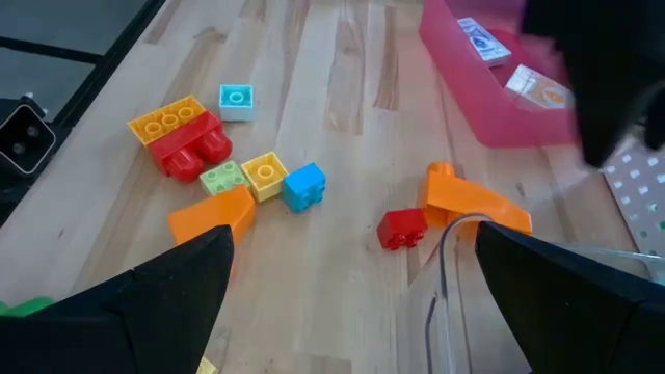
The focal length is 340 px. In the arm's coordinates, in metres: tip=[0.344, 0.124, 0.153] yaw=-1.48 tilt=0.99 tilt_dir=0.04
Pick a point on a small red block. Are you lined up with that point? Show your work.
Small red block: at (401, 225)
Where the gripper would land, going straight down: (325, 345)
Offset right in the picture ≈ 0.058 m
Offset up in the picture ≈ 0.085 m
Picture right, in the arm's axes = (cos(yaw), sin(yaw)) = (cos(-1.48), sin(-1.48)) = (0.091, -0.996)
Picture up, in the arm's axes = (-sin(yaw), cos(yaw)) = (0.996, 0.091)
Move = offset right · picture right + offset up · picture up = 0.058 · (0.091, -0.996) + 0.085 · (0.996, 0.091) = (0.090, -0.050) m
New position = tip + move = (0.344, 0.124) + (0.090, -0.050) = (0.434, 0.074) m
Distance to move = √(0.090² + (-0.050)²) = 0.103 m
Lined up (within 0.02 m)? 0.103 ≥ 0.02, so no
